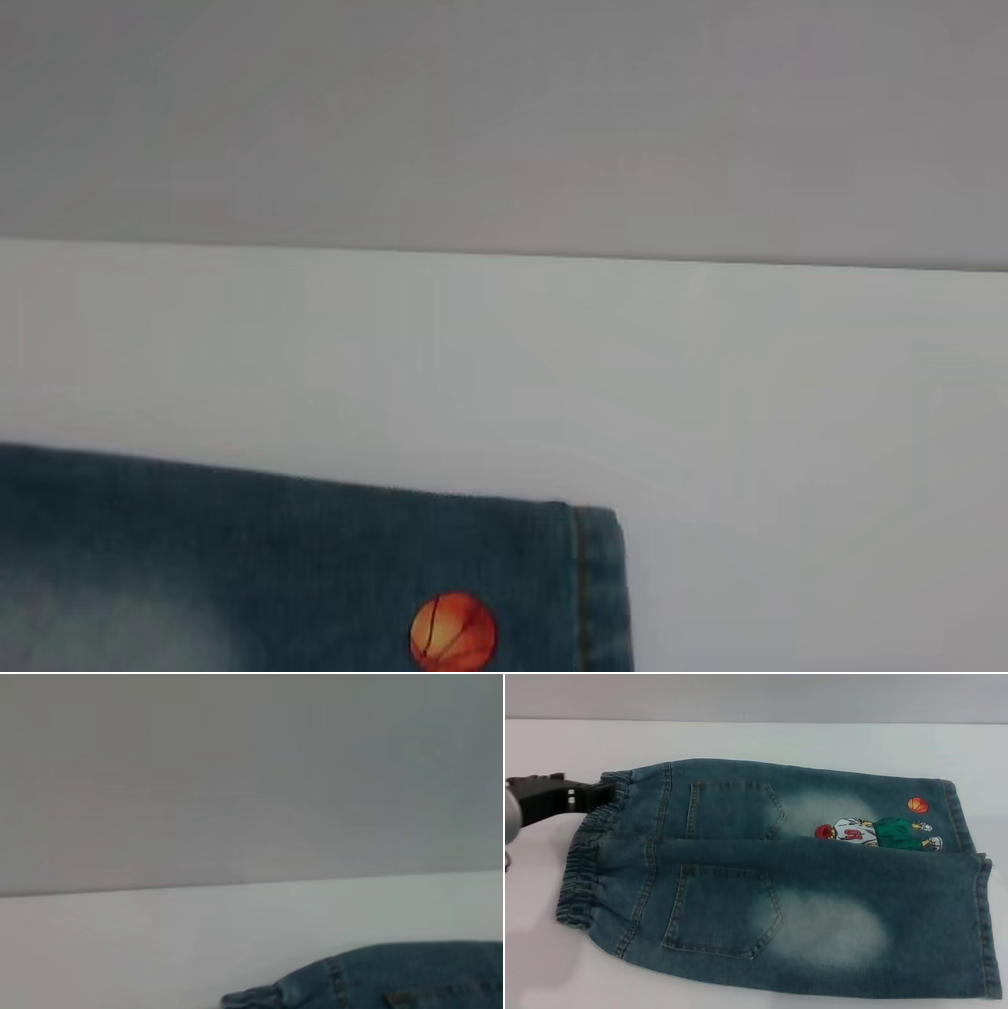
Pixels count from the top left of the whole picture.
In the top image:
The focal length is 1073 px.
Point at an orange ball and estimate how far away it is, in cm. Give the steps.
Pixel: (452, 632)
Edges: (411, 631), (494, 631)
Apparent span = 494 - 411 = 83 px
Actual span: about 2.6 cm
Depth = focal length * actual span / apparent span = 1073 * 2.6 / 83 = 33.6 cm
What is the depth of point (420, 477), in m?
0.39
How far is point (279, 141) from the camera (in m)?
0.41
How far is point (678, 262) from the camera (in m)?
0.48
